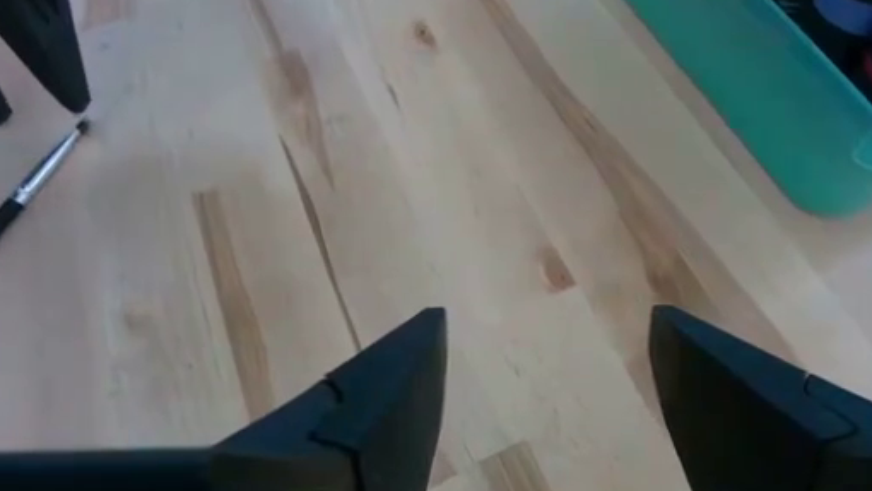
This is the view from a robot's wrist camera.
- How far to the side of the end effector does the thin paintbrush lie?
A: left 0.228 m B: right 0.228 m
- A
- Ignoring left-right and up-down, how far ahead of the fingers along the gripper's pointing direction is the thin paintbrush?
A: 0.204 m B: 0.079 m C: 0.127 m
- C
